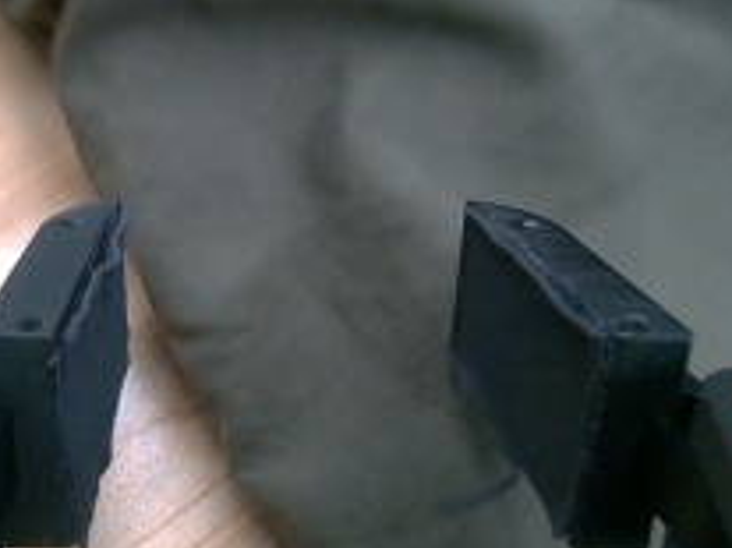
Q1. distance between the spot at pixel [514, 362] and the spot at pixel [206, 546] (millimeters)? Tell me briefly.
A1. Estimated: 61 millimetres.

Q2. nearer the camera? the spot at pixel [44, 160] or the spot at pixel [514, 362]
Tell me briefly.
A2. the spot at pixel [514, 362]

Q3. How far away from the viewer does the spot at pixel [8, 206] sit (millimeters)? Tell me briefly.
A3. 134 millimetres.

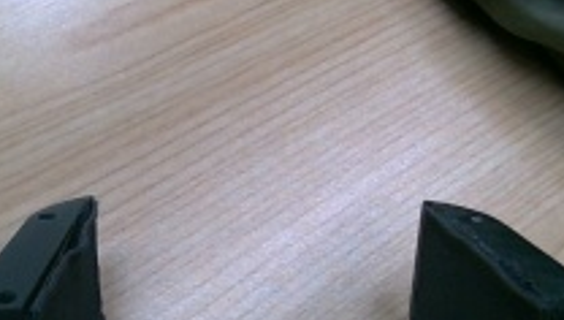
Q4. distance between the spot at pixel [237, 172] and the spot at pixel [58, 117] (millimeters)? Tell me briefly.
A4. Estimated: 41 millimetres.

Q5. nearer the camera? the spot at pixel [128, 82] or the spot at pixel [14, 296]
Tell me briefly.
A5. the spot at pixel [14, 296]

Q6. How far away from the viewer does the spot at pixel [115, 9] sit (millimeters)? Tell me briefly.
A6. 144 millimetres.

